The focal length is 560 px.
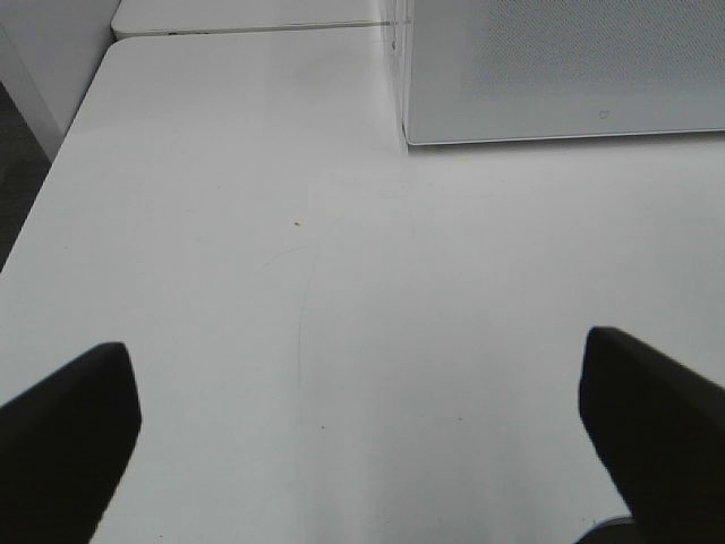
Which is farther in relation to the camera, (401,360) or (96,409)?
(401,360)

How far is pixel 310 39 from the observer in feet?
2.28

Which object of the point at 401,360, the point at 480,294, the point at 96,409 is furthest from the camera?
the point at 480,294

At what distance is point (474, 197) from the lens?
51.0cm

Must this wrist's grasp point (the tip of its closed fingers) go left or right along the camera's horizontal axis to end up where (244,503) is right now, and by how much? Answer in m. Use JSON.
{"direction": "left", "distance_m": 0.072}

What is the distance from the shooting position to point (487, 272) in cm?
45.6

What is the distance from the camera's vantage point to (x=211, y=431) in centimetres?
38.0

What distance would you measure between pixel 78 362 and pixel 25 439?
0.077ft

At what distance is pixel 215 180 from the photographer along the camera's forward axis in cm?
53.9

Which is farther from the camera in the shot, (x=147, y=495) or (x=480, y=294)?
(x=480, y=294)

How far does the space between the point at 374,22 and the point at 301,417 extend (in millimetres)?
525

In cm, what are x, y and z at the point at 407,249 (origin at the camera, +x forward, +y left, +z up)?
(47.4, -4.0, -0.2)

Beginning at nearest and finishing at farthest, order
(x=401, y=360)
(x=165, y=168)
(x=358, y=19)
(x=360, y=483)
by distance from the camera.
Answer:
(x=360, y=483) → (x=401, y=360) → (x=165, y=168) → (x=358, y=19)

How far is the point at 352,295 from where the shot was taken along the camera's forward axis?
0.45 m

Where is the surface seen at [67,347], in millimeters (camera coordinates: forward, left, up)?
(427, 221, -76)

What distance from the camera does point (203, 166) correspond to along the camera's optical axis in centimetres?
55.3

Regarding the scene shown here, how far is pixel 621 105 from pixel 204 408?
17.30 inches

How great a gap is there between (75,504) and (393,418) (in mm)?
300

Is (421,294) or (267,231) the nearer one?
(421,294)

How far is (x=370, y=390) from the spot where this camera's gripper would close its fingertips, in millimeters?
281

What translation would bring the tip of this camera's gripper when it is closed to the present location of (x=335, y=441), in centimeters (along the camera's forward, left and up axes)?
(25.1, 1.6, -9.7)

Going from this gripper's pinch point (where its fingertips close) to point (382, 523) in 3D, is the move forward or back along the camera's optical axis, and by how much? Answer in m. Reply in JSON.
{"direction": "forward", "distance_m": 0.218}

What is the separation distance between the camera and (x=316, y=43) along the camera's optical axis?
2.261 feet

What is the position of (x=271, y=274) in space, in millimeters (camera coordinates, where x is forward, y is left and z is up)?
(463, 74, -23)

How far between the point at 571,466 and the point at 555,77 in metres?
0.32

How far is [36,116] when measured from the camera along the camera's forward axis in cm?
57.0
